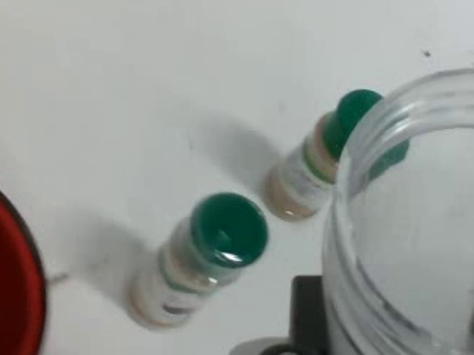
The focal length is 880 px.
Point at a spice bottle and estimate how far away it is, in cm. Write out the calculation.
Pixel: (220, 239)
Endpoints: (171, 237), (220, 286)
Span in the image = sqrt((220 - 171)**2 + (286 - 237)**2) = 69 px
Physical span ~ 3.3 cm
Distance from the camera = focal length * physical span / span in the image = 880 * 3.3 / 69 = 42.1 cm
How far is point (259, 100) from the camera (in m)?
0.56
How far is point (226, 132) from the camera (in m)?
0.54
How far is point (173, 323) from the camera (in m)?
0.46
